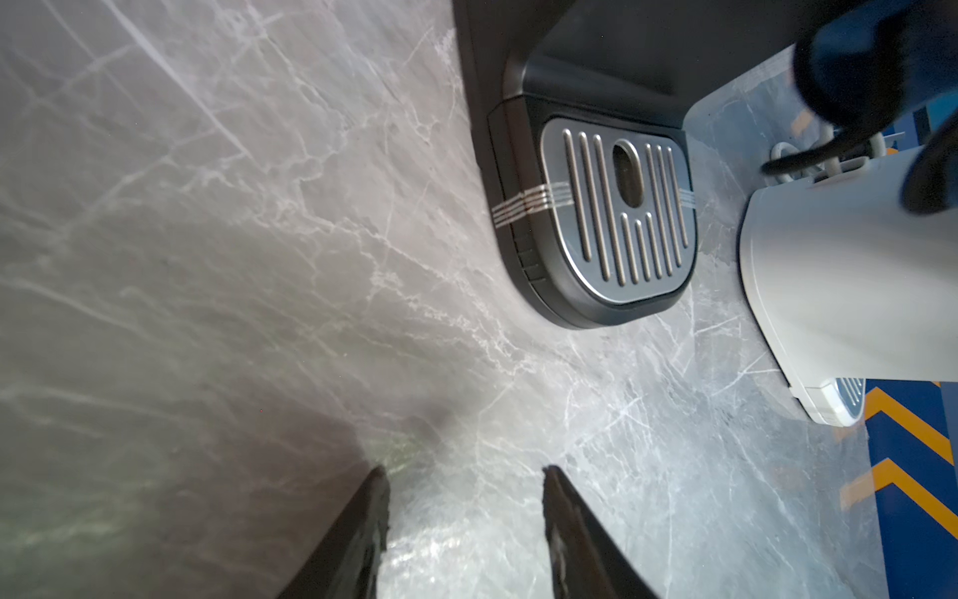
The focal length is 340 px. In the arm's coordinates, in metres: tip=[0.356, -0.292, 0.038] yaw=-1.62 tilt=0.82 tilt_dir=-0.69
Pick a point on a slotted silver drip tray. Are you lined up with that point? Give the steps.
Slotted silver drip tray: pixel (616, 217)
Going straight down, the gripper lands at: (435, 463)
Offset right in the image ≈ 0.068 m
Offset up in the image ≈ 0.086 m
Image right, in the arm's axes = (cos(yaw), sin(yaw)) = (cos(-1.62), sin(-1.62)) = (-0.049, -0.999)
Image up, in the arm's axes = (-sin(yaw), cos(yaw)) = (0.999, -0.049)
Move = offset right · image right + offset up · image up = 0.068 · (-0.049, -0.999) + 0.086 · (0.999, -0.049) = (0.083, -0.072) m
New position = tip + move = (0.356, -0.292) + (0.083, -0.072) = (0.439, -0.364) m
Length of the move = √(0.083² + (-0.072)²) = 0.110 m
Lined up (within 0.02 m)? 0.110 ≥ 0.02, so no
